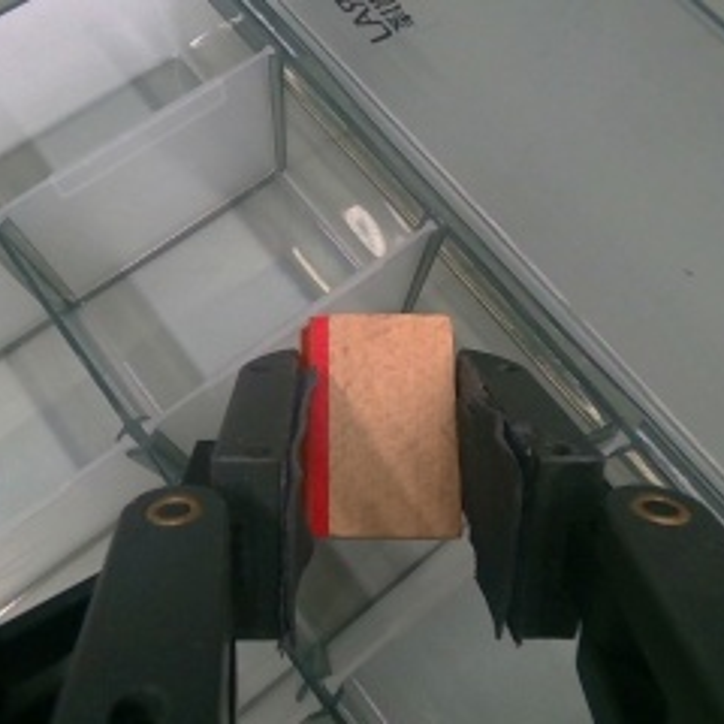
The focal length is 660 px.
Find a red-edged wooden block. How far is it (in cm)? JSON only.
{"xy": [381, 426], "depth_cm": 8.6}
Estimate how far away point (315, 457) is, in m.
0.086
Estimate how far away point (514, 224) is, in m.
0.158
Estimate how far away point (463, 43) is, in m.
0.172
